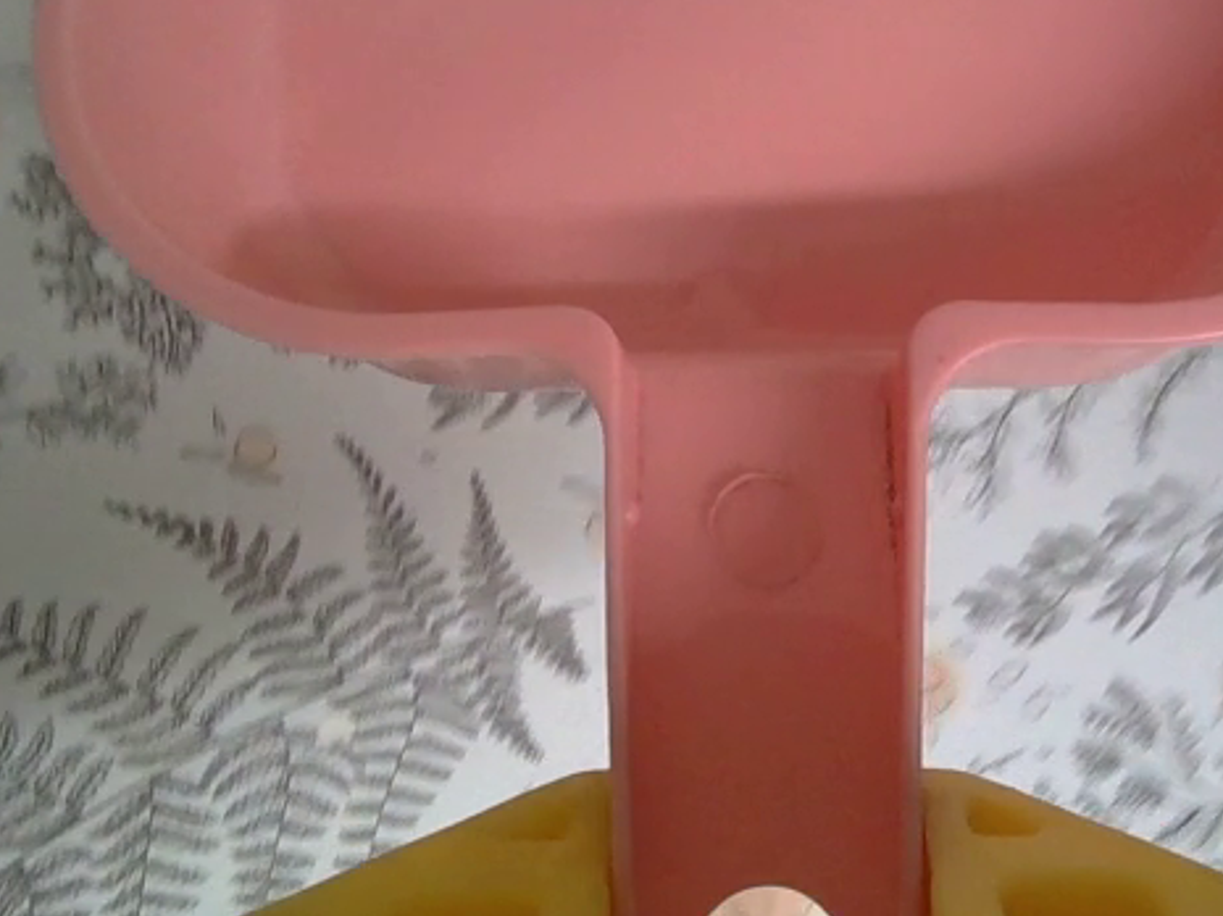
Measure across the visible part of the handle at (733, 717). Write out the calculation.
Actual size ≈ 2.3 cm
Opposite edges: (614, 718), (917, 716)
Size in pixels = √((917 − 614)² + (718 − 716)²) = 303 px
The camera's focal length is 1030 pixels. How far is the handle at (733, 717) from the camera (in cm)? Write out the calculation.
Depth = focal length × actual size ÷ size in pixels = 1030 × 2.3 ÷ 303 = 7.8 cm
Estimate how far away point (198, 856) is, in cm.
19.1
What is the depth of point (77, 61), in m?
0.092
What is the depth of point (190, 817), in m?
0.191
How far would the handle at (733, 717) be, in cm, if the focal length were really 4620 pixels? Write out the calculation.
Depth = focal length × actual size ÷ size in pixels = 4620 × 2.3 ÷ 303 = 35.1 cm
